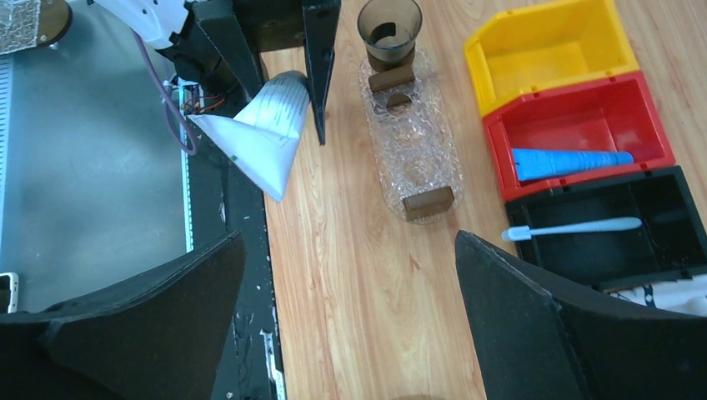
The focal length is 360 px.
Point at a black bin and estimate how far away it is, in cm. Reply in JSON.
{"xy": [607, 260], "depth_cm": 45.4}
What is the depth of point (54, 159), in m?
0.62
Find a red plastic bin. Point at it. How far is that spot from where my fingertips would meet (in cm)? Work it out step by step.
Where the fingertips would meet: pixel (335, 241), depth ≈ 14.9 cm
Red plastic bin: pixel (595, 116), depth ≈ 49.5 cm
Forward = object depth − fingertip depth = 49.5 − 14.9 = 34.6 cm
Right of the fingertips ≈ 34.9 cm
Down from the fingertips ≈ -13.2 cm
Total distance = √(forward² + right² + down²) = √(34.6² + 34.9² + (-13.2)²) = 50.9 cm
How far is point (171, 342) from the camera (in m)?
0.09
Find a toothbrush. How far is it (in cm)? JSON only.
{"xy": [516, 233], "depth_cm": 42.9}
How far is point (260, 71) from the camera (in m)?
0.24
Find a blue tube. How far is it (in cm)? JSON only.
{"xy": [541, 164], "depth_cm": 45.3}
